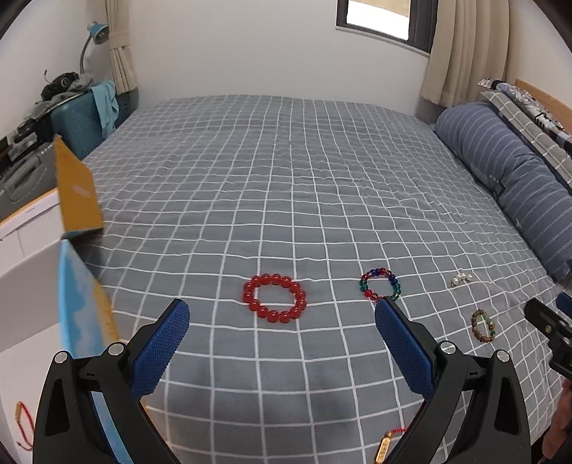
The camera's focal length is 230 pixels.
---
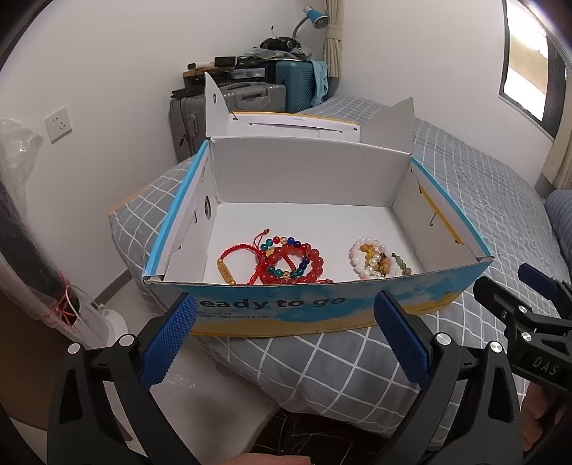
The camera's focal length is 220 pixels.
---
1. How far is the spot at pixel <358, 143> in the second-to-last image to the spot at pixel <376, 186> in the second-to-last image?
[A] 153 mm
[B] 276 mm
B
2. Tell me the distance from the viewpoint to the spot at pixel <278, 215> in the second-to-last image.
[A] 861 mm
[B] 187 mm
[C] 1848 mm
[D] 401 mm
D
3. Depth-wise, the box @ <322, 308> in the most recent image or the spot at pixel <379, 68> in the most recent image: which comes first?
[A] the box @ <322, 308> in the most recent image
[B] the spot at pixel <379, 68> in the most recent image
A
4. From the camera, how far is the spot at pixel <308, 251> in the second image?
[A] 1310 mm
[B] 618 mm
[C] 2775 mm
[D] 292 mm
D
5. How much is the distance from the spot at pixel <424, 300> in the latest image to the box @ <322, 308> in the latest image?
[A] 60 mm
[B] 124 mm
B
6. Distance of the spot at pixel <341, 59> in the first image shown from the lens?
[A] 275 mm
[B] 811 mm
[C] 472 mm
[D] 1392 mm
B
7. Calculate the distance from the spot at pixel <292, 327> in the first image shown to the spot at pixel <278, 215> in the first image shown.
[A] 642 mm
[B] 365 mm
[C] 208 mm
C
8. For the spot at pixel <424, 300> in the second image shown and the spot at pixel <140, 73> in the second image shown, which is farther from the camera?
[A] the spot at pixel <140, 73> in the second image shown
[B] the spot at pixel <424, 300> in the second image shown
A
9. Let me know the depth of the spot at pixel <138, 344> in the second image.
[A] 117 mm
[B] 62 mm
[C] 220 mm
B
